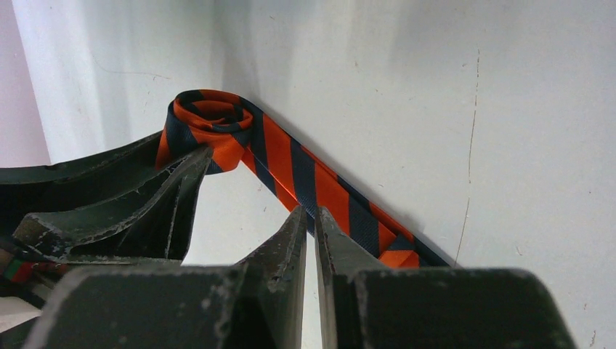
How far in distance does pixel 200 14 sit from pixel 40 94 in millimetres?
442

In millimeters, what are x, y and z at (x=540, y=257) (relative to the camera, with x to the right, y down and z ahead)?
(116, 42, 156)

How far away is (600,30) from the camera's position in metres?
0.123

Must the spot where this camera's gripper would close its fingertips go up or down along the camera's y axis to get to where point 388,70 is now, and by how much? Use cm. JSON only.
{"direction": "up", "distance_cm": 7.7}

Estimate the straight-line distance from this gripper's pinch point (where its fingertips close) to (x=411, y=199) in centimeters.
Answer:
7.2

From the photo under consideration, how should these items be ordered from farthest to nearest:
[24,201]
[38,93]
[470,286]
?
1. [38,93]
2. [24,201]
3. [470,286]

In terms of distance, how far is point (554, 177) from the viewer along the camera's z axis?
144 mm

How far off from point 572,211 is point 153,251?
0.216 metres

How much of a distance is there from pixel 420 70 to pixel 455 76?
1.8 cm

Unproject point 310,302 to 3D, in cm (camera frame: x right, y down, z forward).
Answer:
(0.0, 10.6, 26.1)

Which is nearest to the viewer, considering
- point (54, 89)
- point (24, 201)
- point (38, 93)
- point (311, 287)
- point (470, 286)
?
point (470, 286)

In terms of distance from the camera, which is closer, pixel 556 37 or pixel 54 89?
pixel 556 37

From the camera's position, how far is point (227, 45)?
24.1cm

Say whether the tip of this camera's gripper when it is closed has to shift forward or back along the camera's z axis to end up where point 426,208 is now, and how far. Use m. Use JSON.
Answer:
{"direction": "forward", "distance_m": 0.034}

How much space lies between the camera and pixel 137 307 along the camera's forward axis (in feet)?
0.106

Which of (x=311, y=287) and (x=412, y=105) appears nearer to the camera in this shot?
(x=412, y=105)

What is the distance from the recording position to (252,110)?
0.236m

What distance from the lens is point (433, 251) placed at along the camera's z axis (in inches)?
7.39

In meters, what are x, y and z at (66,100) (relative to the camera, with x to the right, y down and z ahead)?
(-0.357, -0.108, 0.452)

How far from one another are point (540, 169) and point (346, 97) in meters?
0.109

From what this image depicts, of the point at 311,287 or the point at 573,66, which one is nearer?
the point at 573,66

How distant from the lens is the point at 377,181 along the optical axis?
0.197 metres

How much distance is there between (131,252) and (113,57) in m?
0.281

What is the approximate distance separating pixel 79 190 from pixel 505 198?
0.729 ft

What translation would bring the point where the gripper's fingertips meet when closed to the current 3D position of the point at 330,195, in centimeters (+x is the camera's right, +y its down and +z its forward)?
(1.4, -0.4, 6.0)

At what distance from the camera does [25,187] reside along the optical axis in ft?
0.462

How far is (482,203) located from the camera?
6.49 inches
